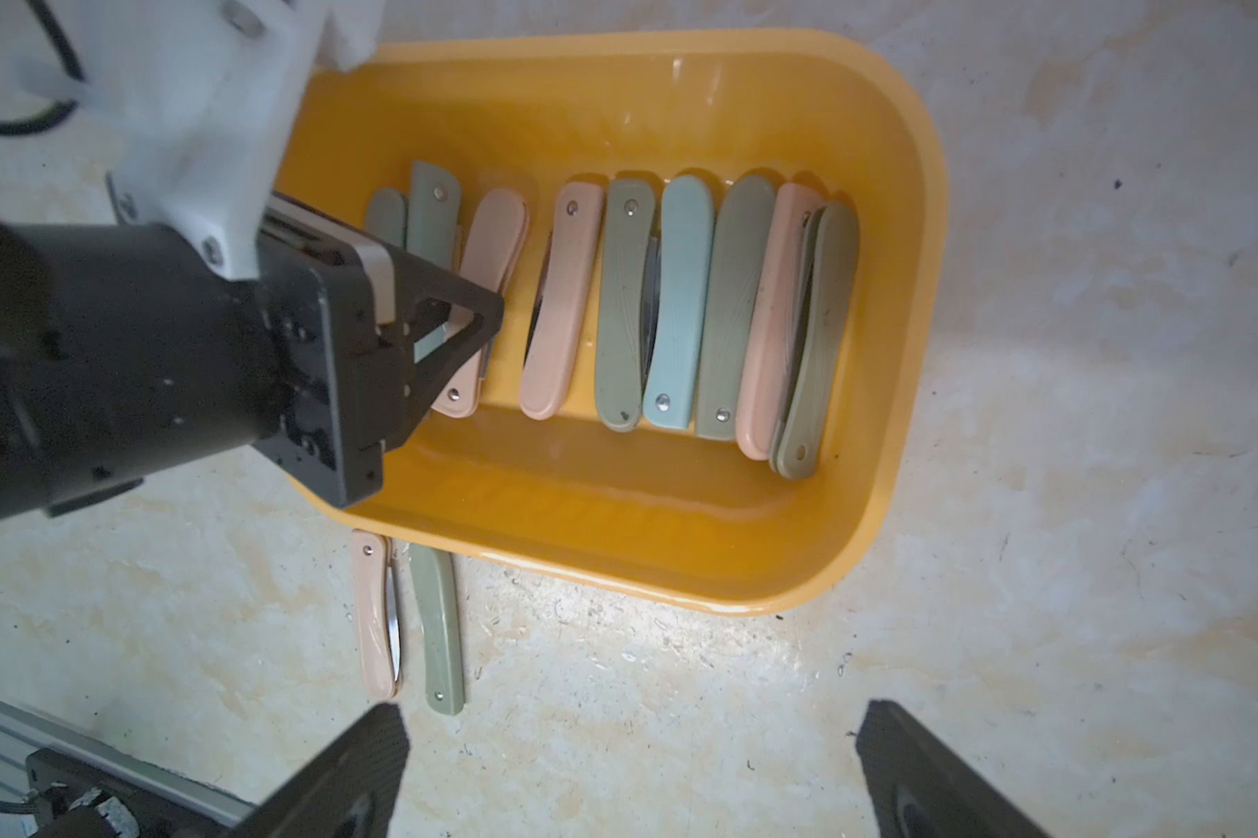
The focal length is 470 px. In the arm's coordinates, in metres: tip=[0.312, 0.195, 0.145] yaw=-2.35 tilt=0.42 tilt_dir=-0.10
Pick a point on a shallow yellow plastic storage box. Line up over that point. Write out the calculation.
Shallow yellow plastic storage box: pixel (648, 513)
Where the gripper would land: (712, 518)
Offset right in the picture ≈ -0.028 m
Offset up in the picture ≈ 0.000 m
Picture right, in the arm's axes = (cos(yaw), sin(yaw)) = (cos(-2.35), sin(-2.35)) = (-0.703, -0.711)
Picture up, in the arm's axes = (-sin(yaw), cos(yaw)) = (0.711, -0.703)
Move = offset right × picture right + offset up × picture up = -0.028 × (-0.703, -0.711) + 0.000 × (0.711, -0.703) = (0.020, 0.020) m
New position = tip + move = (0.312, 0.195) + (0.020, 0.020) = (0.332, 0.215) m
Length of the move = √(0.020² + 0.020²) = 0.028 m
Lined up already (within 0.02 m)? 0.028 ≥ 0.02, so no
